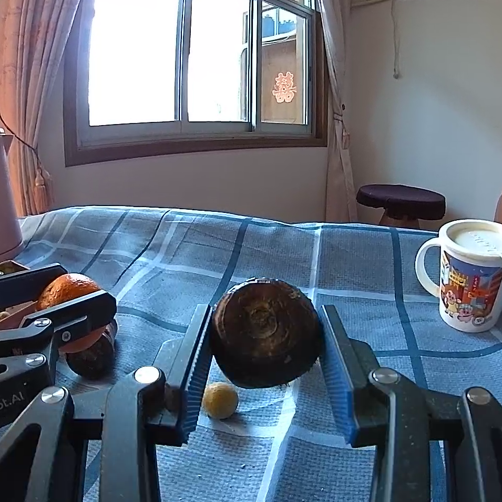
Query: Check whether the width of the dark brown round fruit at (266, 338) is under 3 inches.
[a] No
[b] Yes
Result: b
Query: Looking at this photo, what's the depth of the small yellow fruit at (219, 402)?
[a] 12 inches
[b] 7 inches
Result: b
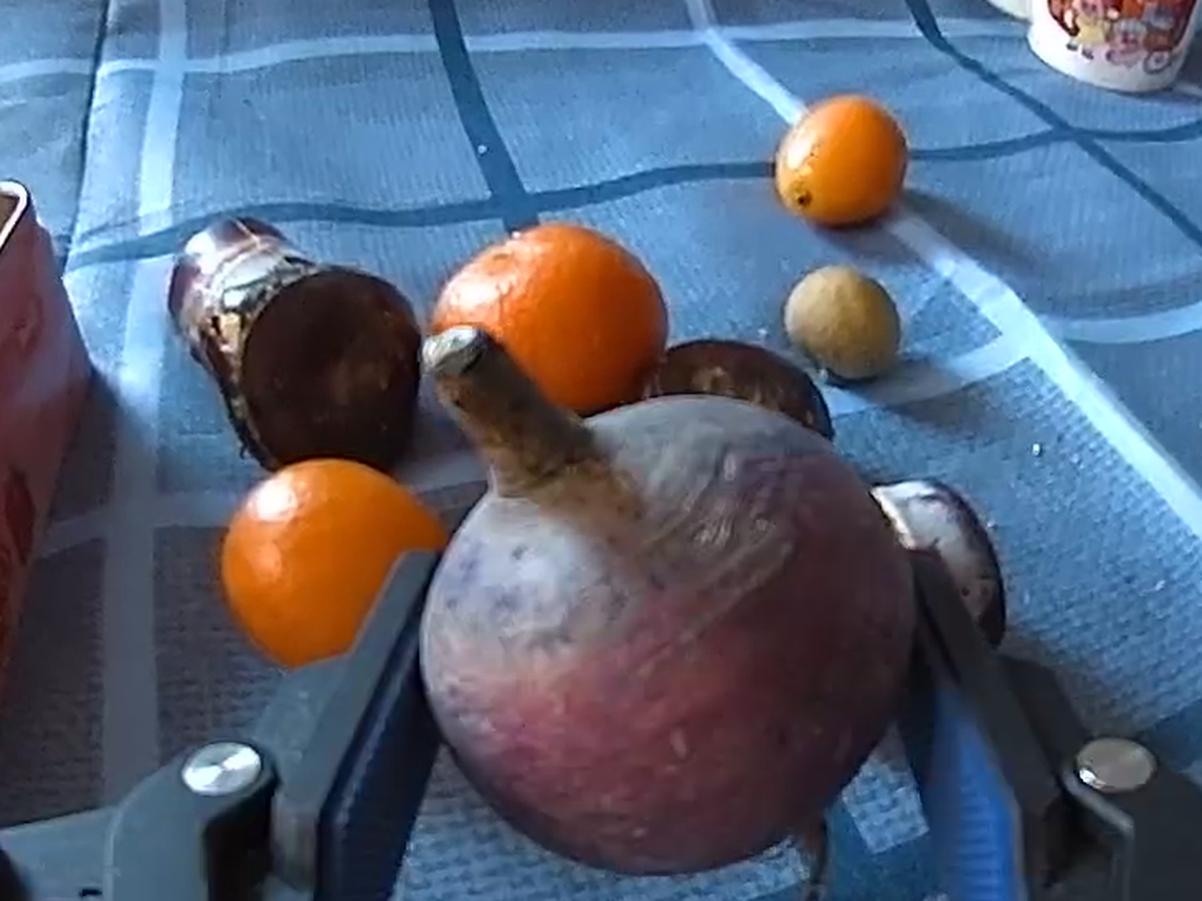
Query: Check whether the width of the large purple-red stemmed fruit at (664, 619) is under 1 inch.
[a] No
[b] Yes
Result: a
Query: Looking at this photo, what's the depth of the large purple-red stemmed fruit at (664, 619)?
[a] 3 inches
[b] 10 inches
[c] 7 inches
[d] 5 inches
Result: a
